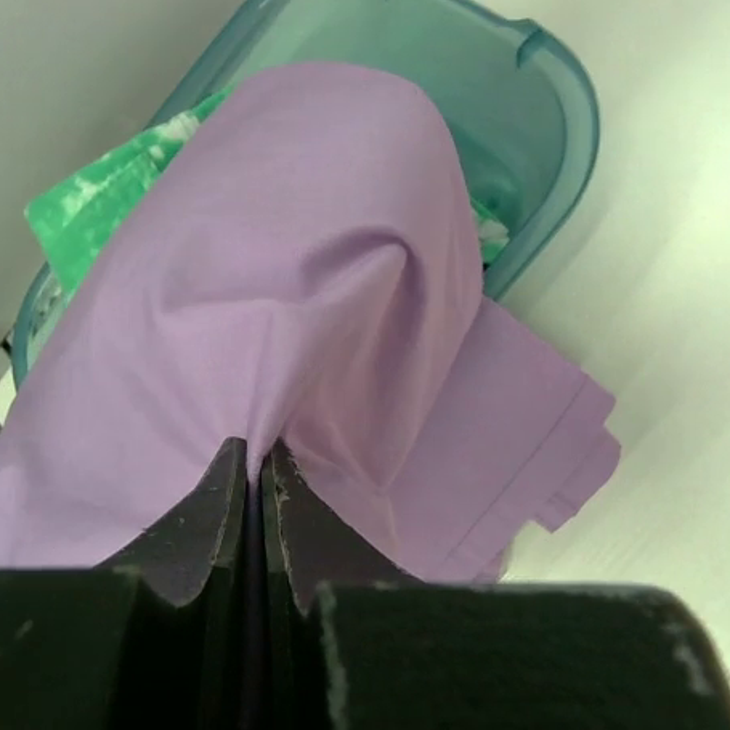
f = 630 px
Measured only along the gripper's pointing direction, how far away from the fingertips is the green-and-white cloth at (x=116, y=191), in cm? approximately 24.3cm
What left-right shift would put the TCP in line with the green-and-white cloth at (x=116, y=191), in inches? 3.5in left
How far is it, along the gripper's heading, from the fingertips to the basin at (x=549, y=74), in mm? approximately 237mm
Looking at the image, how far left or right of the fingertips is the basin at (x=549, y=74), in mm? 146mm right
